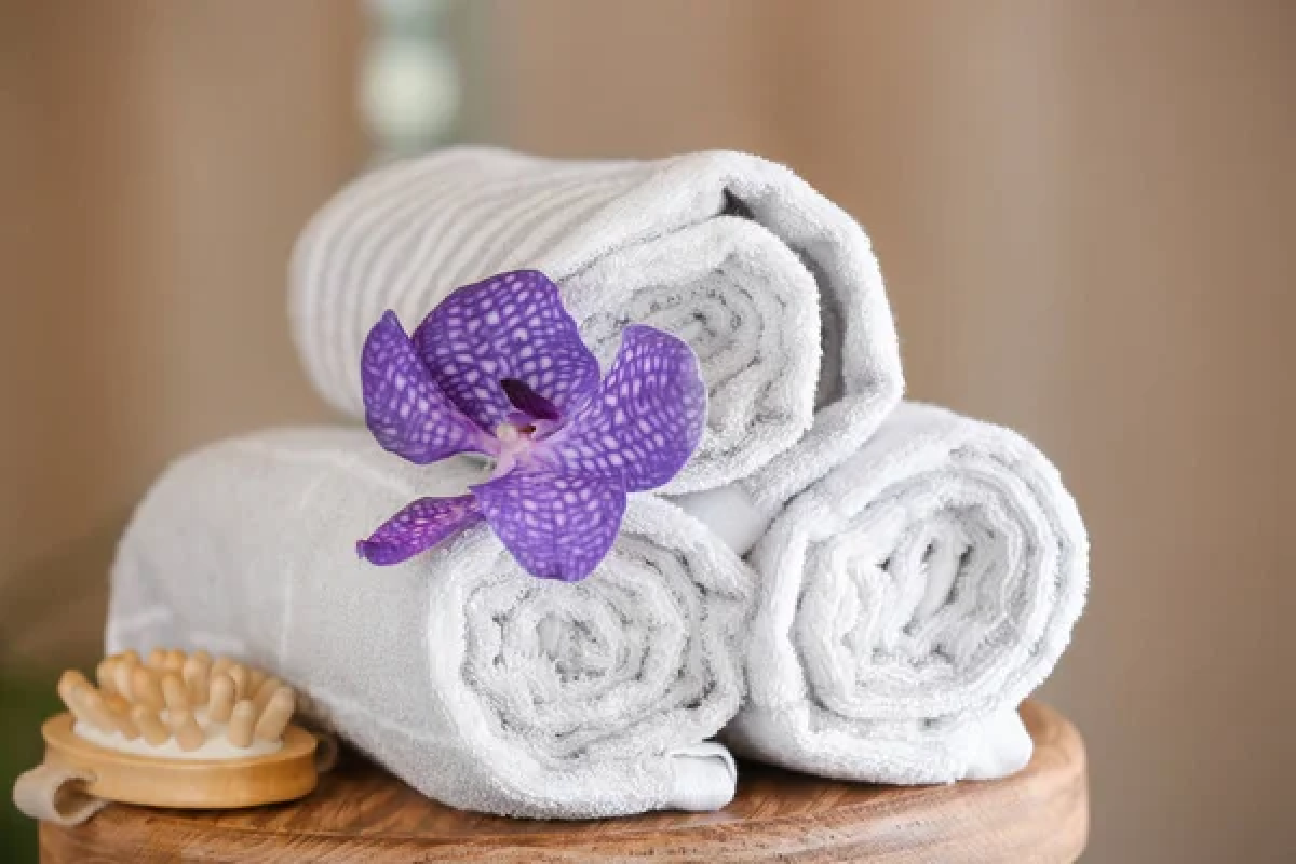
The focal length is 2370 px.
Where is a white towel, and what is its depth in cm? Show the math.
Location: (450, 627)
Opposite edges: (130, 528), (726, 718)
Size in the image = √((726 − 130)² + (718 − 528)²) = 626 px
Real size ≈ 20.4 cm
Distance = focal length × real size / size in the image = 2370 × 20.4 / 626 = 77.2 cm
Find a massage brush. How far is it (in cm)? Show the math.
Location: (173, 737)
Opposite edges: (46, 739), (309, 733)
Size in the image = √((309 − 46)² + (739 − 733)²) = 263 px
Real size ≈ 8.8 cm
Distance = focal length × real size / size in the image = 2370 × 8.8 / 263 = 79.3 cm
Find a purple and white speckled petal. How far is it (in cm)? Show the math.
Location: (506, 346)
Opposite edges: (415, 333), (597, 361)
Size in the image = √((597 − 415)² + (361 − 333)²) = 184 px
Real size ≈ 5.6 cm
Distance = focal length × real size / size in the image = 2370 × 5.6 / 184 = 72.1 cm
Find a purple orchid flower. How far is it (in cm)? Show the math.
Location: (525, 422)
Opposite edges: (366, 400), (694, 443)
Size in the image = √((694 − 366)² + (443 − 400)²) = 331 px
Real size ≈ 10.1 cm
Distance = focal length × real size / size in the image = 2370 × 10.1 / 331 = 72.3 cm
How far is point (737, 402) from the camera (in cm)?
76.4
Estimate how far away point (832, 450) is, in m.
0.783
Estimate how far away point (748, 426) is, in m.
0.769
